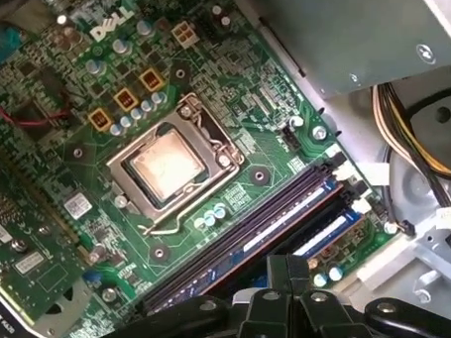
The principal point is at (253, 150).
Operator: Write the position of the processor socket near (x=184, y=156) relative to the camera as x, y, z, in centimeters, using the axes x right, y down, z forward.
Robot: -4.0, 0.4, 22.3
